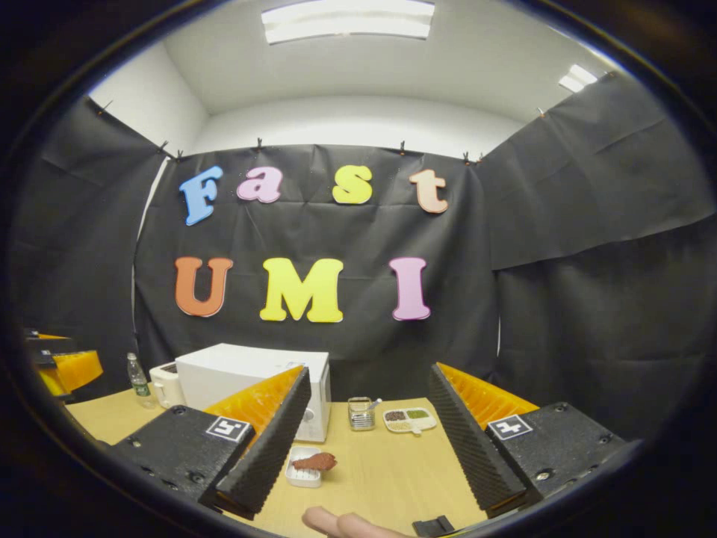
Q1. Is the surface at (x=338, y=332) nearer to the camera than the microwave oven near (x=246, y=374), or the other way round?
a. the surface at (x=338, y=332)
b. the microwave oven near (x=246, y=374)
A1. b.

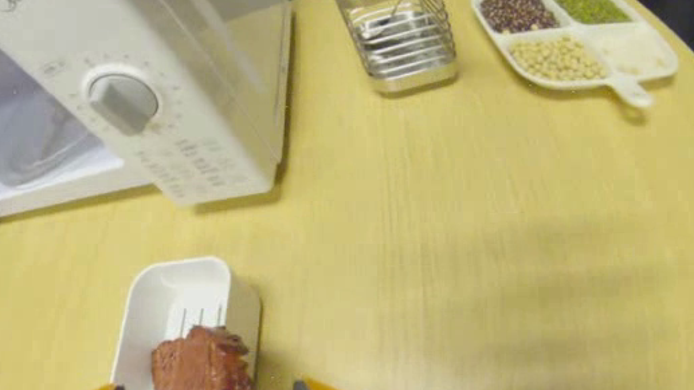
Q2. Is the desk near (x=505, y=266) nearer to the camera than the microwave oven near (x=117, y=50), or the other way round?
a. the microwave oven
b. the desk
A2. a.

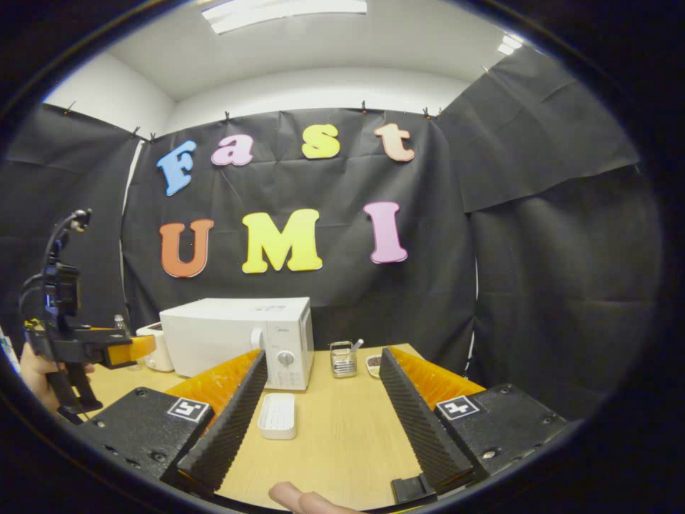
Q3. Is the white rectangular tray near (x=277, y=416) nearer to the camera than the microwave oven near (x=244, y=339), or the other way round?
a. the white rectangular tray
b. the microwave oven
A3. a.

